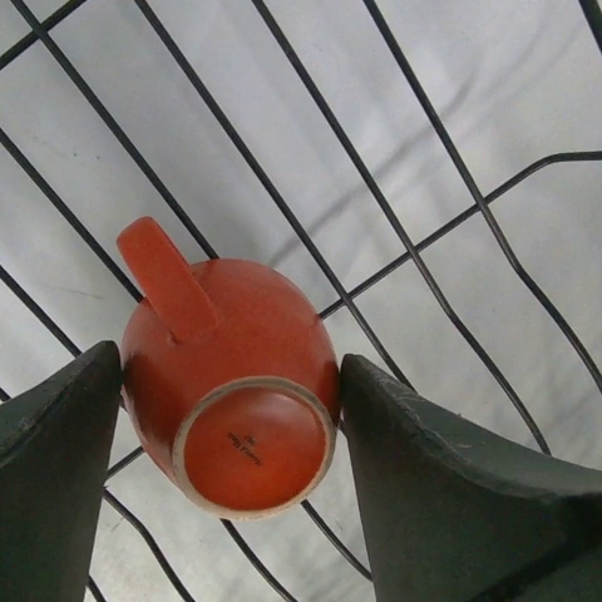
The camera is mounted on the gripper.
### Would you say the orange cup is less than 1.7 centimeters from the gripper's fingertips? Format: JSON
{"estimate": false}

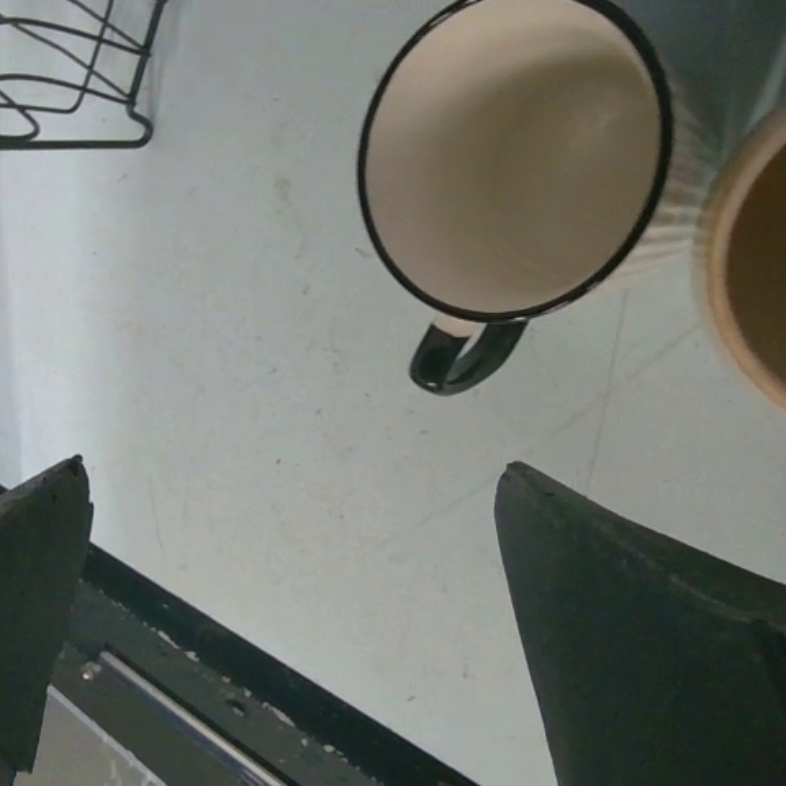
### Would you say the white mug located at (516,156) is less than 41 centimeters from the gripper's fingertips? Format: JSON
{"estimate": true}

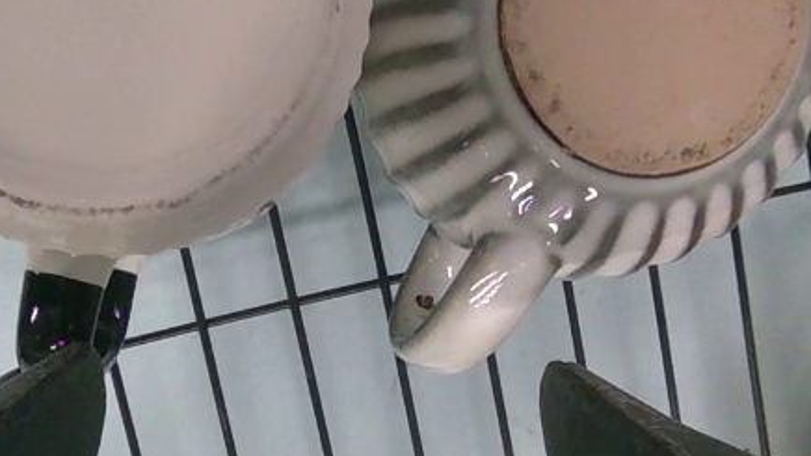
### Would you say the cream cup located at (90,25) is less than 10 centimeters from the gripper's fingertips? Format: JSON
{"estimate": true}

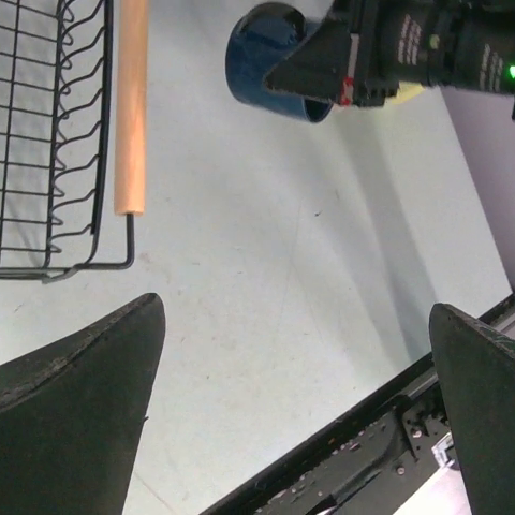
### Would you say the wooden handle located at (131,107) is less than 50 centimeters from the gripper's fingertips? Format: JSON
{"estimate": true}

